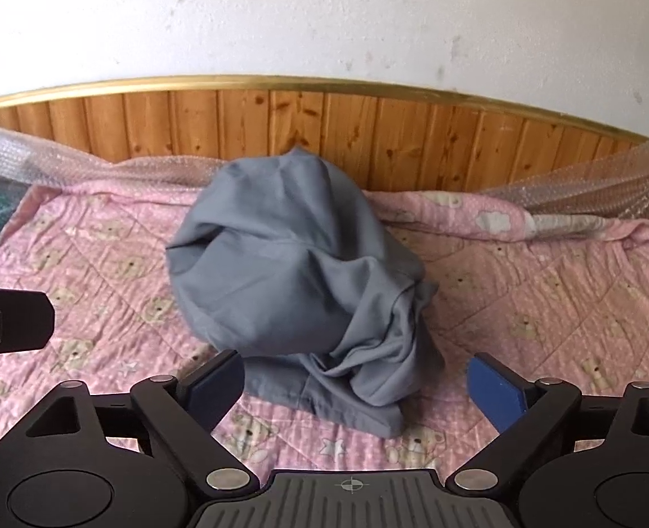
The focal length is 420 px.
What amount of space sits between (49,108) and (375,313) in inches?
27.97

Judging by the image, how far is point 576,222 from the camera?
0.670m

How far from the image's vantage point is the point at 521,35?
548mm

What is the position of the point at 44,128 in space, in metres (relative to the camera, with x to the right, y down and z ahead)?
(-0.545, -0.262, 0.651)

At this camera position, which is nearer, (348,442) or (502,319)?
(348,442)

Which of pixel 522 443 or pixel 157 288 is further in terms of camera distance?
pixel 157 288

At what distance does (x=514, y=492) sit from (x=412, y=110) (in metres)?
0.653

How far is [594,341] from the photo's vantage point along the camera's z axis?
0.506 m

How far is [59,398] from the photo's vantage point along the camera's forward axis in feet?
0.261

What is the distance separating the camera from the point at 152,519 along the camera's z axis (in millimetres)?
48

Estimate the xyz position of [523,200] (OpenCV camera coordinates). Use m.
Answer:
(0.354, -0.116, 0.692)

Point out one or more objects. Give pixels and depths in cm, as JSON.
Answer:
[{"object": "pink quilt", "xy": [573, 313], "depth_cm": 55.1}]

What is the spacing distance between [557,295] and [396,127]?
37.2 centimetres

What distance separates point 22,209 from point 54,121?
173mm

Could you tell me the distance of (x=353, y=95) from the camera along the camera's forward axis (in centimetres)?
62.6

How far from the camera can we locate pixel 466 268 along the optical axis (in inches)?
24.41

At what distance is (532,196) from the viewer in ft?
2.255

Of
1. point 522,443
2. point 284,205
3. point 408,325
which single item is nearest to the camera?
point 522,443
